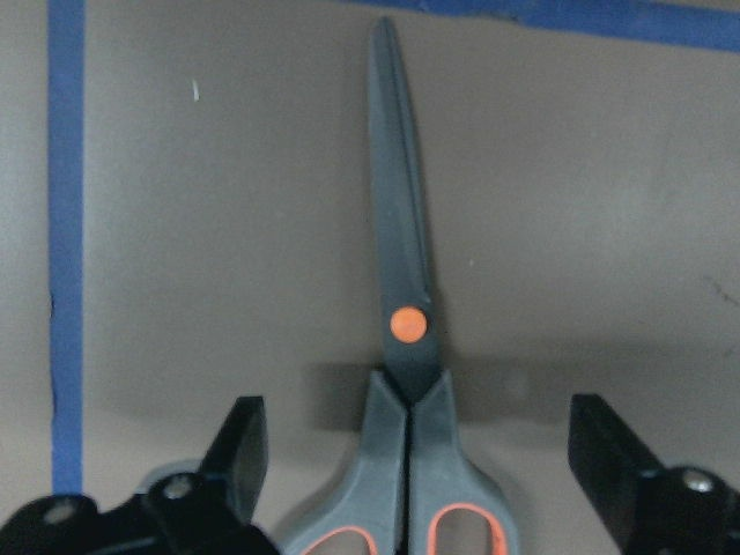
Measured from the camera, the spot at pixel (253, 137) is 6 inches away.
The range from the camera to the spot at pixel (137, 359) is 7 inches.
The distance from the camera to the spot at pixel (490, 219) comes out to 6 inches.
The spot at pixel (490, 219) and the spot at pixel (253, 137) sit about 3 inches from each other.
